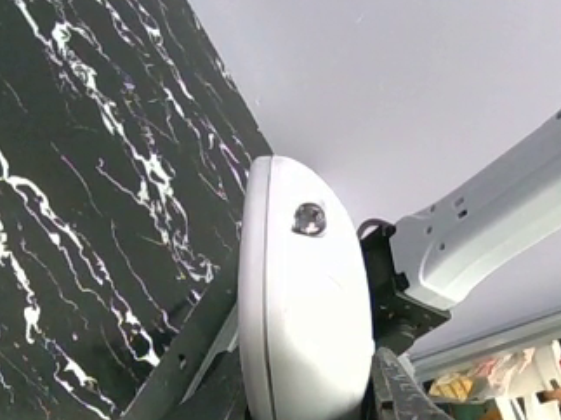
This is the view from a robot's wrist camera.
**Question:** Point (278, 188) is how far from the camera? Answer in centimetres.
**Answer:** Its depth is about 10.8 cm.

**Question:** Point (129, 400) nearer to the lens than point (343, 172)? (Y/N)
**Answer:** Y

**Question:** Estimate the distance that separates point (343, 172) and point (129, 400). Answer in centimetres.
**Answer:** It comes to 49.7 cm.

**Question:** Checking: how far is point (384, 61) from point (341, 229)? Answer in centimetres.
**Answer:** 69.5 cm or so.

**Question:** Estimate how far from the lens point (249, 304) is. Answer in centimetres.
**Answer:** The camera is 9.8 cm from point (249, 304).

